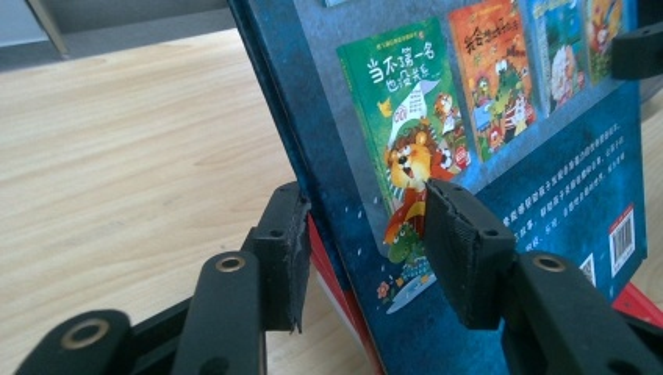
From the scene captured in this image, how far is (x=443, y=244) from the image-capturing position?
0.279 ft

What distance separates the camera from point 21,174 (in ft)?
0.845

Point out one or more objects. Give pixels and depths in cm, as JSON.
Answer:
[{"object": "book", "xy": [549, 194], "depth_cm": 15.5}]

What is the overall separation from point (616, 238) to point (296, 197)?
21.0cm

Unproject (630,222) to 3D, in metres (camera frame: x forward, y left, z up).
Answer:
(0.206, -0.183, -0.021)

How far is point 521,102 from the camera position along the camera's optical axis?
0.132 m

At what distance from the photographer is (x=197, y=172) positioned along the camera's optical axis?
279 millimetres

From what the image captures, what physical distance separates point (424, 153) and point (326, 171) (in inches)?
1.29

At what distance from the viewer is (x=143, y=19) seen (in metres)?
1.416

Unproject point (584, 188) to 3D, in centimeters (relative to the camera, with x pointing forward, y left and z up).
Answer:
(17.2, -12.9, 0.0)

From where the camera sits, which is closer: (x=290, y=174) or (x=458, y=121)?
(x=458, y=121)

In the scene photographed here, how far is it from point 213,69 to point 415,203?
32.9 cm

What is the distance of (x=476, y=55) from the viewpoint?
0.357ft

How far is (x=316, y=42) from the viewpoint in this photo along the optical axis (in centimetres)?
7.9

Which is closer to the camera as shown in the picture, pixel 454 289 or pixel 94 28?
pixel 454 289

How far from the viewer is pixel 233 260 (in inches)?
2.71
